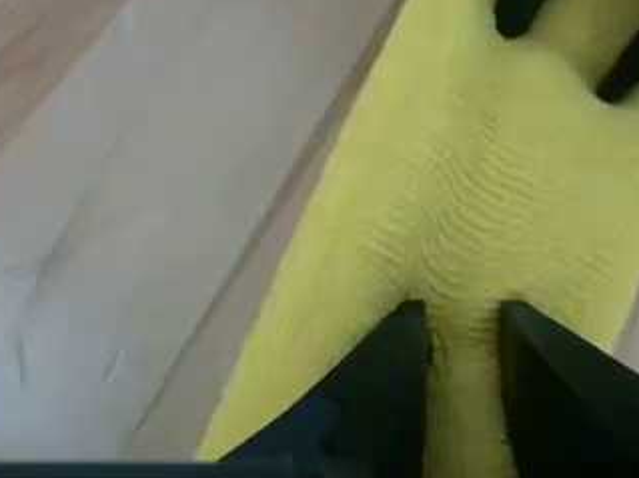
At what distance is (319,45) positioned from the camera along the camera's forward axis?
102 mm

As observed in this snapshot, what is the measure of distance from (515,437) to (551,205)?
36mm

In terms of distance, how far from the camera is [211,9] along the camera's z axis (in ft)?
0.330

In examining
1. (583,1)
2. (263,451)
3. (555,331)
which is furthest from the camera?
(583,1)

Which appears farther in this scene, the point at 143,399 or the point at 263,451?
the point at 143,399

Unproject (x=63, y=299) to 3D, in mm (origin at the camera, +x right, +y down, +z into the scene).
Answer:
(-33, 8, 90)

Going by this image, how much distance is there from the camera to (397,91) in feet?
0.347

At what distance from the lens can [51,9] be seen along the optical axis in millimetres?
97

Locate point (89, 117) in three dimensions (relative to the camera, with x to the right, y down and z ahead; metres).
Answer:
(-0.032, -0.017, 0.095)

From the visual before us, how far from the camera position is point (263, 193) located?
9.6 centimetres

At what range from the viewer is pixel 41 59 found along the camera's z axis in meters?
0.096

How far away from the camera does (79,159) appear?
94mm

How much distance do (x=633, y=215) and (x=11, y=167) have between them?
0.093m

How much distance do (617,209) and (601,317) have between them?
0.059 feet

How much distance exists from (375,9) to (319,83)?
0.017m

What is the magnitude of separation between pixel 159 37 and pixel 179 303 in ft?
0.130

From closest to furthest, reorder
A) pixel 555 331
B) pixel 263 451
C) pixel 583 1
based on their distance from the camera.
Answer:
pixel 263 451 → pixel 555 331 → pixel 583 1

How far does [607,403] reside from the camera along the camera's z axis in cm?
6.6

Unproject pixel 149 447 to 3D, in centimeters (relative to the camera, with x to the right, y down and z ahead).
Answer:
(-2.2, 2.7, 8.8)

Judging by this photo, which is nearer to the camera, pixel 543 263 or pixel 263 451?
pixel 263 451

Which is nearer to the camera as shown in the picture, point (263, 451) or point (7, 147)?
point (263, 451)

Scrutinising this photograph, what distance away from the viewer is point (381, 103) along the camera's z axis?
0.106 metres
